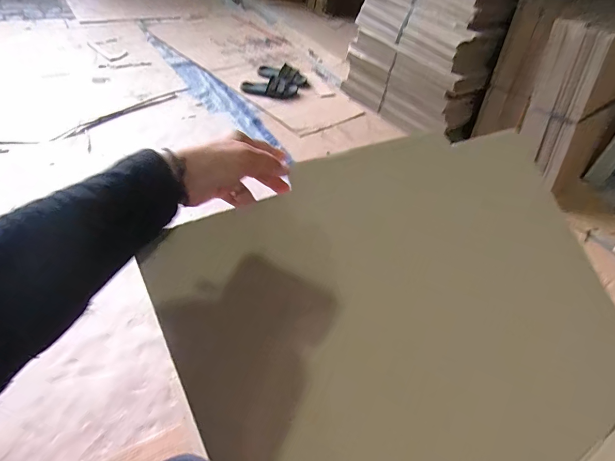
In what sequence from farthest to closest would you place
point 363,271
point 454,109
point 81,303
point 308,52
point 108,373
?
point 308,52 → point 454,109 → point 108,373 → point 363,271 → point 81,303

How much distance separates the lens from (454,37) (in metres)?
1.291

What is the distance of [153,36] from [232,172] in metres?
2.107

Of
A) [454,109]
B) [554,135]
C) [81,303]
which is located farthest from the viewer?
[454,109]

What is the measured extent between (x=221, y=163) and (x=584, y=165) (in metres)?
1.515

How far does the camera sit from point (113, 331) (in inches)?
33.84

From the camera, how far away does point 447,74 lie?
134.1cm

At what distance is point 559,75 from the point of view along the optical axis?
1123mm

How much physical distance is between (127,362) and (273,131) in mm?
1019

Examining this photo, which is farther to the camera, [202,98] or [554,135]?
[202,98]

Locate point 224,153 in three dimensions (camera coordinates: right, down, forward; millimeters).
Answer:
(-72, -67, 321)

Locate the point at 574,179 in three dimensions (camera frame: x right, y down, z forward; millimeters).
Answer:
(990, -188, 1373)

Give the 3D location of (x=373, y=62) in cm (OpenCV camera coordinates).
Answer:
(28.3, -72.3, 159.3)

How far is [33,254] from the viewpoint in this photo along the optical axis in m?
0.252

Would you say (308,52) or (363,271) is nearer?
(363,271)

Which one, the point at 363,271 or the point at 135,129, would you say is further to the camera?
the point at 135,129

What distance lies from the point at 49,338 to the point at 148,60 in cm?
190.0

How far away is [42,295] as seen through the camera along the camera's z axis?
0.262 meters

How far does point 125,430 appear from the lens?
726 mm

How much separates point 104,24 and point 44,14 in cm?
40.3

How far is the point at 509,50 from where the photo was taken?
1.271 m

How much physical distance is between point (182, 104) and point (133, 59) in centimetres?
53.1

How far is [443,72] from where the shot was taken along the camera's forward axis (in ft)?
4.454
